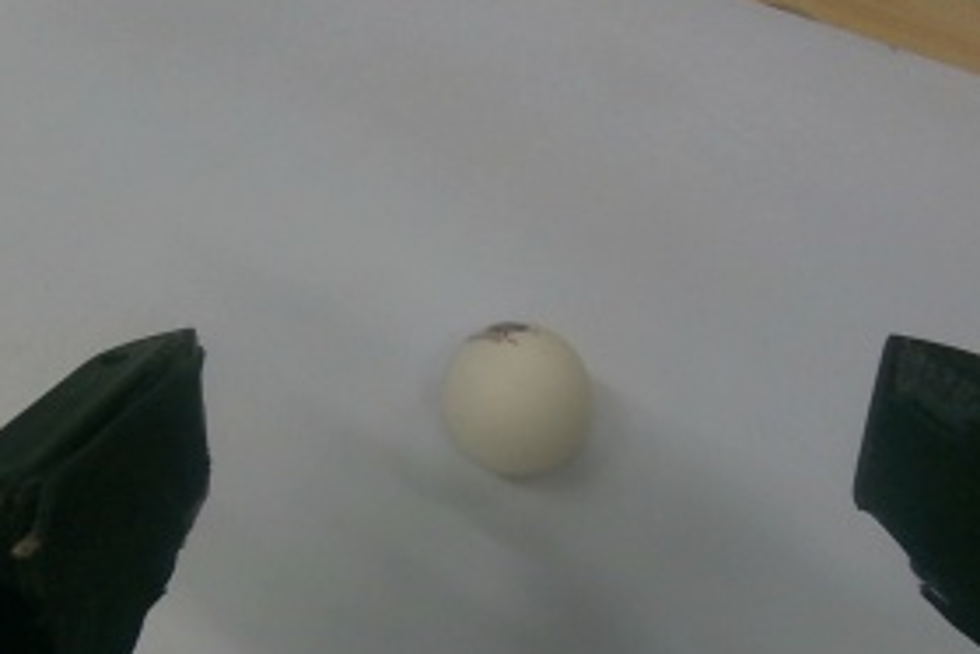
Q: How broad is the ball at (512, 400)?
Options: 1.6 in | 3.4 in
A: 1.6 in
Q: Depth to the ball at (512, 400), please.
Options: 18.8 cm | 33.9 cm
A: 18.8 cm
